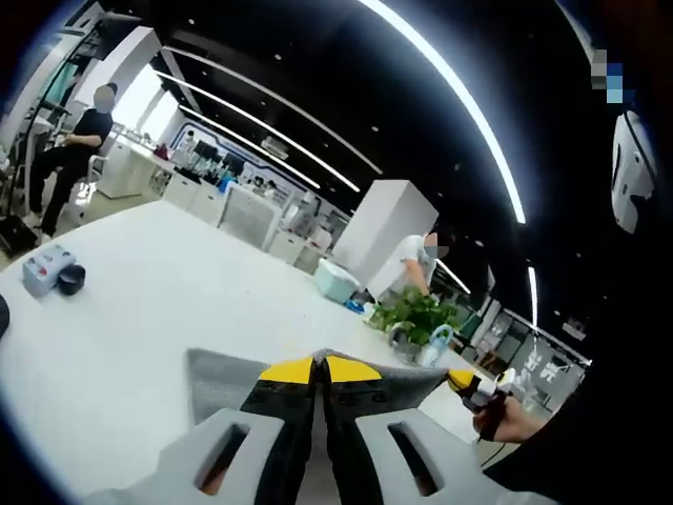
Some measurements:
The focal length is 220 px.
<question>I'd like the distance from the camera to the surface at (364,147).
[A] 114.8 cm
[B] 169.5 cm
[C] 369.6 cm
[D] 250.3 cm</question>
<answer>[C] 369.6 cm</answer>
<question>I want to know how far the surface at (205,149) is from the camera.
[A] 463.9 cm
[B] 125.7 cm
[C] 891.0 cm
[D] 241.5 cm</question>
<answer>[A] 463.9 cm</answer>
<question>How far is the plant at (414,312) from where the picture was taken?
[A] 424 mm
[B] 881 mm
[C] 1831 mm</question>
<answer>[B] 881 mm</answer>
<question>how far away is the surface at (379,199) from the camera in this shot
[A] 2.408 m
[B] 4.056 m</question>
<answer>[B] 4.056 m</answer>
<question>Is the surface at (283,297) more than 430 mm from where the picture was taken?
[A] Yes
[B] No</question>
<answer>[A] Yes</answer>
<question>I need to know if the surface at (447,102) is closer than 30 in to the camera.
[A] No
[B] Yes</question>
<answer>[A] No</answer>
